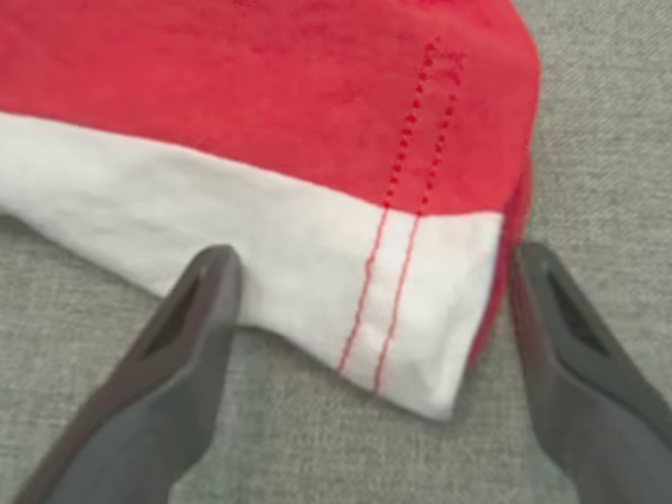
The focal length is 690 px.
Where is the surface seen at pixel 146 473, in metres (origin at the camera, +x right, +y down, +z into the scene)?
(-0.020, 0.024, 0.076)

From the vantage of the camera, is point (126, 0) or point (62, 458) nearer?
point (62, 458)

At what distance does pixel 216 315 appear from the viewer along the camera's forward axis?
0.308 ft

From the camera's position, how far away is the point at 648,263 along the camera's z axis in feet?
0.361

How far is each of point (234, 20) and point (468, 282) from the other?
6.3cm

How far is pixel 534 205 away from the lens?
0.116m

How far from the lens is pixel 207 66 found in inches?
4.82

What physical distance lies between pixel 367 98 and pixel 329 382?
48mm

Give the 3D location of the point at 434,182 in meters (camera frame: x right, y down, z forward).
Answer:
(0.016, -0.011, 0.111)

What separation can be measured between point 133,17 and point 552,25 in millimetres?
80

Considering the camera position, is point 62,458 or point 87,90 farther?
point 87,90

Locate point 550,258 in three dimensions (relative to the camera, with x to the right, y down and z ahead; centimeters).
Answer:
(3.1, 0.1, 10.0)

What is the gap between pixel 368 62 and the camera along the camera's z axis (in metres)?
0.118

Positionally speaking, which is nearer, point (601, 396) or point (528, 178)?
point (601, 396)

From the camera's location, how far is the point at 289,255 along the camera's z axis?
0.112 meters

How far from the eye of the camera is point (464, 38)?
116 millimetres

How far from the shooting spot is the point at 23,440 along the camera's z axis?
0.104 meters

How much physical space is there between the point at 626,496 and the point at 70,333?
0.084 meters

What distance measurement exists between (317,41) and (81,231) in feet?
0.172

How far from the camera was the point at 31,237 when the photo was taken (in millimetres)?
124
